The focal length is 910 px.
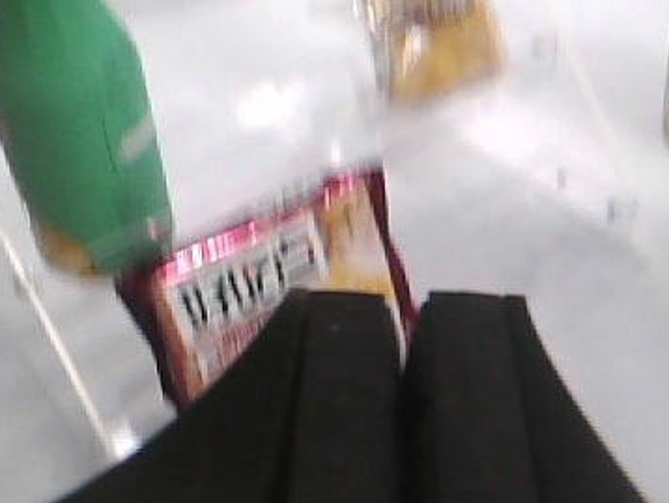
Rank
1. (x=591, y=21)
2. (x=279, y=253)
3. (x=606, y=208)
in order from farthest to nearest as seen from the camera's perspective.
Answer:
(x=591, y=21) → (x=606, y=208) → (x=279, y=253)

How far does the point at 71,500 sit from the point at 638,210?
0.59 meters

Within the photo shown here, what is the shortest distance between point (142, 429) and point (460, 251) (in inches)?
8.75

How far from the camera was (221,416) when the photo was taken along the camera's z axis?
0.288 ft

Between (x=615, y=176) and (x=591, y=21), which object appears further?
(x=591, y=21)

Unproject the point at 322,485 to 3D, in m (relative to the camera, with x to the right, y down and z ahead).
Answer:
(-0.001, 0.020, 0.082)

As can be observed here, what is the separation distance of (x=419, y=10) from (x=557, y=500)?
0.45 metres

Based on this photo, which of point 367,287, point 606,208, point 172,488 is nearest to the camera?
point 172,488

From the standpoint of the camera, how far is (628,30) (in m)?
0.79

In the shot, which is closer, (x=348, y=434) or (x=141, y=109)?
(x=348, y=434)

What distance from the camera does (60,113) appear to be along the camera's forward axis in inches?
15.11

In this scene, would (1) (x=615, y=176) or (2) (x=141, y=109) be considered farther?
(1) (x=615, y=176)

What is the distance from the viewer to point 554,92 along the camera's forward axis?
0.73m

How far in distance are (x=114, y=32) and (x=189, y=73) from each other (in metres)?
0.40

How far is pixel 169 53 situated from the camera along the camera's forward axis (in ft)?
2.65

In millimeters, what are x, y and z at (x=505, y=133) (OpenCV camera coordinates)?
(131, -90, 691)

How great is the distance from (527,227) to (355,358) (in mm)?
529

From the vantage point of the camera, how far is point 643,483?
0.47 m

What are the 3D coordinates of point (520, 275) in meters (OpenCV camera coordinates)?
(0.118, 0.016, 0.580)

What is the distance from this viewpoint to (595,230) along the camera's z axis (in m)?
0.60

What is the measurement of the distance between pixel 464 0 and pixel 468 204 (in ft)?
0.55

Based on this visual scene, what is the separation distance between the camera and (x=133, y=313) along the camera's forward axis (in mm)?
425

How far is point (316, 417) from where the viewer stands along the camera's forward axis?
9.0 centimetres
